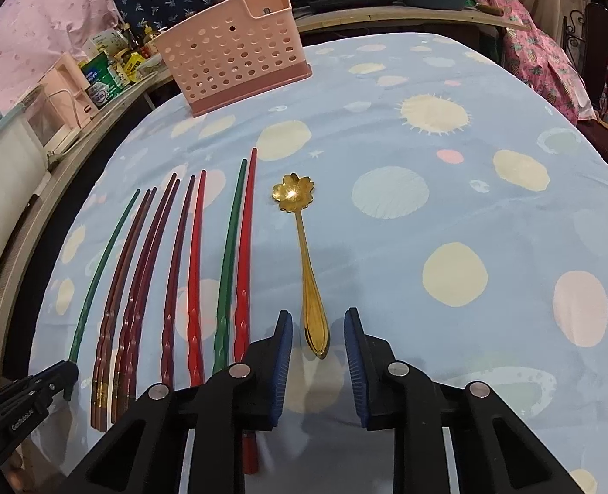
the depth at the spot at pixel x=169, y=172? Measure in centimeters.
Roughly 26.5 centimeters from the viewpoint.
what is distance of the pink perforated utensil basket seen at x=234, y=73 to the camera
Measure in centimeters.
It's roughly 29.9 centimeters from the lens.
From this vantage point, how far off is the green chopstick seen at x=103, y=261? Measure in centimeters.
22.0 centimeters.
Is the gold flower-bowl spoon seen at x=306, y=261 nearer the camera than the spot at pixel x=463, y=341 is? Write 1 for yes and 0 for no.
0
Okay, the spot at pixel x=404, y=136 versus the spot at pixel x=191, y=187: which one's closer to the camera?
Should be the spot at pixel x=404, y=136.
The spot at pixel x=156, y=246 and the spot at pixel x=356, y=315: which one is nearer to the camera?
That would be the spot at pixel x=356, y=315.
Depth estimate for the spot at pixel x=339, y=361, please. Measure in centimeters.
The depth is 11.7 centimeters.
